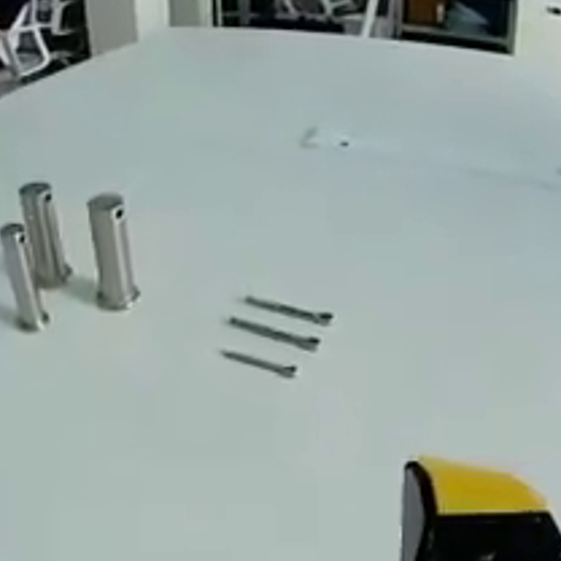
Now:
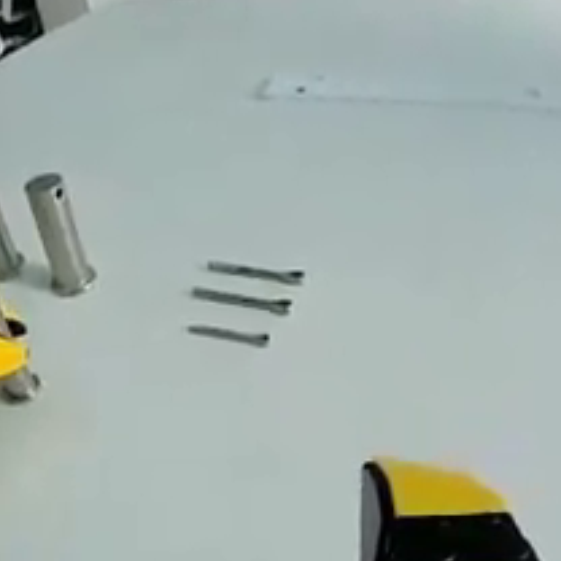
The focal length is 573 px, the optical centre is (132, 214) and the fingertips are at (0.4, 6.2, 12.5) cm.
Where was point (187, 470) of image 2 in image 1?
[214, 482]
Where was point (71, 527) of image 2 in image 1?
[100, 527]
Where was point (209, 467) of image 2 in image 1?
[234, 481]
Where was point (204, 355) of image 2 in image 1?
[237, 380]
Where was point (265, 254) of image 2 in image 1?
[298, 295]
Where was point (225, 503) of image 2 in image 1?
[246, 514]
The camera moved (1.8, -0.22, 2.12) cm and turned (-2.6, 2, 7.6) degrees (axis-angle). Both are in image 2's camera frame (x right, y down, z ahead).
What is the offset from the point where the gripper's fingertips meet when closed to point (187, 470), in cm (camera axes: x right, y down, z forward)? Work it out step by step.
In image 1: (214, 482)
Lens distortion: too large to triangulate
Estimated depth ≈ 19.9 cm
Right of the camera ≈ 2.1 cm
Down from the camera ≈ 9.6 cm
From the fingertips = (right, down, depth) − fingertips = (2.1, 9.6, 19.9) − (0.4, 6.2, 12.5) = (1.7, 3.4, 7.4) cm
Between the fingers? no
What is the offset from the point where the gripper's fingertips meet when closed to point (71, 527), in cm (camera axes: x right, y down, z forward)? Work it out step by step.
In image 1: (100, 527)
Lens distortion: too large to triangulate
Estimated depth ≈ 18.6 cm
Right of the camera ≈ -2.2 cm
Down from the camera ≈ 11.4 cm
From the fingertips = (right, down, depth) − fingertips = (-2.2, 11.4, 18.6) − (0.4, 6.2, 12.5) = (-2.6, 5.2, 6.1) cm
Between the fingers? no
